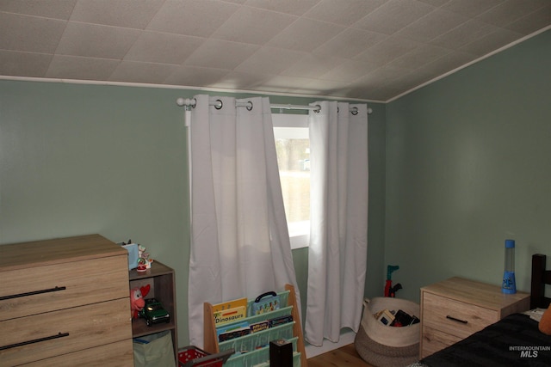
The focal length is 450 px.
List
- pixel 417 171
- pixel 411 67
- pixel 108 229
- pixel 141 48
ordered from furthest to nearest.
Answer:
pixel 417 171
pixel 411 67
pixel 108 229
pixel 141 48

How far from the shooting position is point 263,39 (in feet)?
7.32

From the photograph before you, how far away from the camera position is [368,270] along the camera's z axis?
12.5 ft

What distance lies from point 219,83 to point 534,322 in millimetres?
2215

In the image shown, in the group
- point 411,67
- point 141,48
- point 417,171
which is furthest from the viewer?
point 417,171

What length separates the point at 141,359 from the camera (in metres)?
2.25

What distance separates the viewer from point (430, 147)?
3449 millimetres

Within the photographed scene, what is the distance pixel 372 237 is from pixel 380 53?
1.68 m

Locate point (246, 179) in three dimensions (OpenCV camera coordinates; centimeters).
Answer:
(-19, -3, 290)

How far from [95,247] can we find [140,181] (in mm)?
609

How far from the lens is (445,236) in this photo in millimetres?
3375

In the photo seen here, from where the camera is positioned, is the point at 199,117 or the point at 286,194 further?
the point at 286,194

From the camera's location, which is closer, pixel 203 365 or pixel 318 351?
pixel 203 365

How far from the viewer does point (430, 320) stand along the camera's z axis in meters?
2.95

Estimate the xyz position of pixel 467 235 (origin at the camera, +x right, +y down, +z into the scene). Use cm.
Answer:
(137, 37, 323)

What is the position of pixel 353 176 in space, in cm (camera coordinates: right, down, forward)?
(60, -5, 346)

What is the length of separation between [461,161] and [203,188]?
1.85 meters

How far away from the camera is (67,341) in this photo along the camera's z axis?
1913 millimetres

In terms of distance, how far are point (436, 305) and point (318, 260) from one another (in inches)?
33.3

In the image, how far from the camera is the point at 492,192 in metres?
3.07

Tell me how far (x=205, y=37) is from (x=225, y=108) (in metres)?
0.74

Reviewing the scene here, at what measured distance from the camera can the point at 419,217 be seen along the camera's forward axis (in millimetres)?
3561
